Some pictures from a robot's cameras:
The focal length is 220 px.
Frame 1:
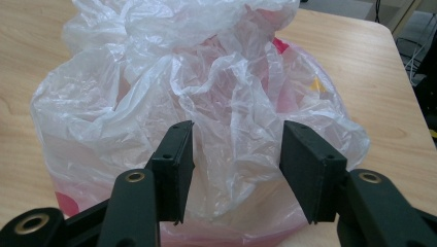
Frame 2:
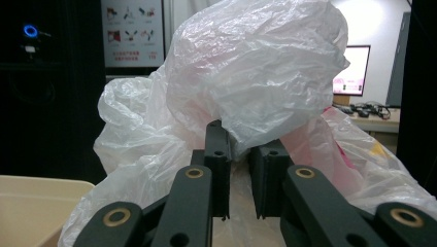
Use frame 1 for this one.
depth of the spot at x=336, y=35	30.9 centimeters
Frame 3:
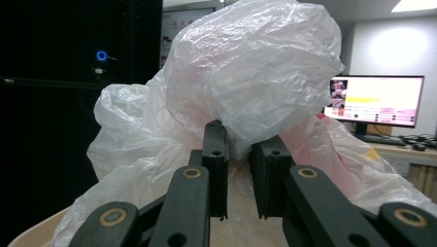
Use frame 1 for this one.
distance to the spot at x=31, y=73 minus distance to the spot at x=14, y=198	8.0 centimeters
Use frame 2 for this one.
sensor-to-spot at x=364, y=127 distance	130.9 centimeters
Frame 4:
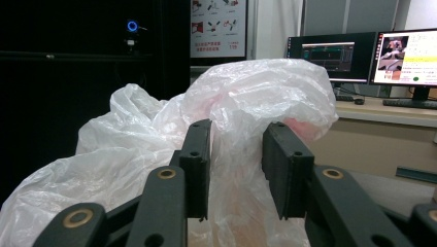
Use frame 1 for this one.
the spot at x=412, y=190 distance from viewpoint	16.4 centimeters
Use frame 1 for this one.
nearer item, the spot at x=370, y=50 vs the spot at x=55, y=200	The spot at x=55, y=200
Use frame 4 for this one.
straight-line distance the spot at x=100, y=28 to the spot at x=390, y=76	181.9 centimeters
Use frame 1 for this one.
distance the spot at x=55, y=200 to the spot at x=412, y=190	25.0 centimeters
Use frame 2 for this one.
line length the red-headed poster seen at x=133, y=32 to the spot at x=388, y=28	282.8 centimeters
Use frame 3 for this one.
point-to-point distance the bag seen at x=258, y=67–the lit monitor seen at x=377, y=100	181.7 centimeters
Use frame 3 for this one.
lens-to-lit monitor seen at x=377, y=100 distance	155.4 centimeters
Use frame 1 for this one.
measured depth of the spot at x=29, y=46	25.8 centimeters
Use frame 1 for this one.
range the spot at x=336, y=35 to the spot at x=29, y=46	38.8 centimeters
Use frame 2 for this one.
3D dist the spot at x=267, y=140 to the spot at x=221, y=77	4.0 centimeters
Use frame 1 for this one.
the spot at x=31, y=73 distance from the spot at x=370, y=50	39.5 centimeters
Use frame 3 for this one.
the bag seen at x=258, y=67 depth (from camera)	11.0 centimeters
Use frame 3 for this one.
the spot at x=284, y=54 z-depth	10.8 centimeters
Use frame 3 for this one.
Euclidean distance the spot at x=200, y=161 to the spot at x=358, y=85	185.2 centimeters
